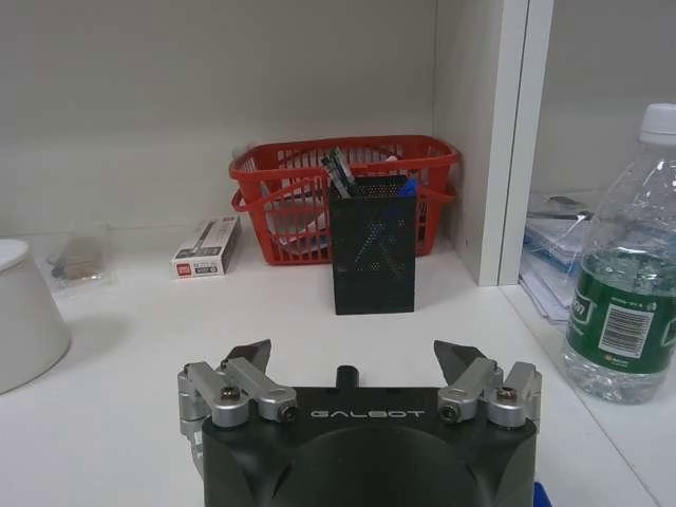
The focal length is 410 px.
[request] What's the depth to point (x=249, y=303) (cm)? Round it.
[reply] 41 centimetres.
[request] Need depth of the red basket at pixel (x=300, y=191) from the camera. Give it in cm. Round it.
[reply] 43 centimetres.
[request] I'm wondering how far the red basket at pixel (x=300, y=191) is from point (x=20, y=386). Give it in cm. Round it.
[reply] 29 centimetres.
[request] What's the distance between point (x=480, y=142) and point (x=669, y=307) (cm)? Round it.
[reply] 21 centimetres.
[request] What's the depth of point (x=163, y=431) in this frame (cm)? Round it.
[reply] 27 centimetres.
[request] Is point (x=570, y=18) set back farther from the camera than point (x=97, y=431)?
[reply] Yes.
[request] Which is at less depth: point (x=20, y=386) or point (x=669, y=307)?
[reply] Point (x=669, y=307).
